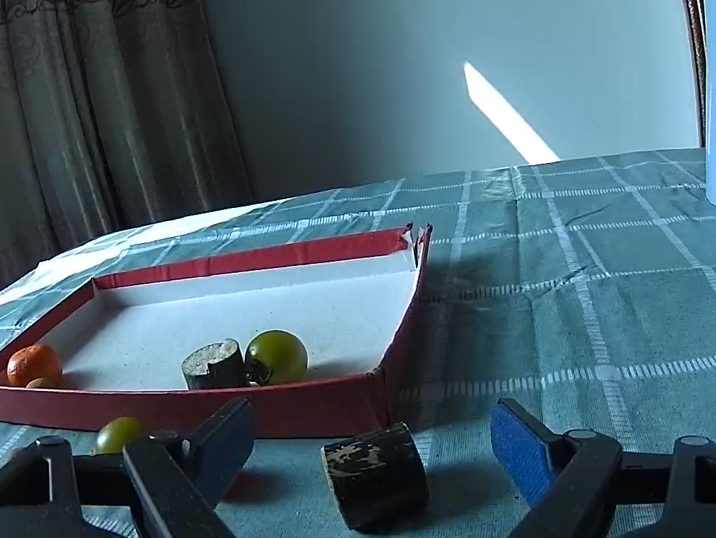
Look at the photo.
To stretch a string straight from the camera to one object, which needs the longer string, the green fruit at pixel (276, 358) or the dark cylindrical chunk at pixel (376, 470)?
the green fruit
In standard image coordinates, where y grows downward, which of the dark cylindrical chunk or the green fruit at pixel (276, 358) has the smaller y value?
the green fruit
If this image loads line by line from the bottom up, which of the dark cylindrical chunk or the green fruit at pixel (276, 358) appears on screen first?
the dark cylindrical chunk
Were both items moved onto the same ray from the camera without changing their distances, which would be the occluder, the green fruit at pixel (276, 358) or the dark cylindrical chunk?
the dark cylindrical chunk
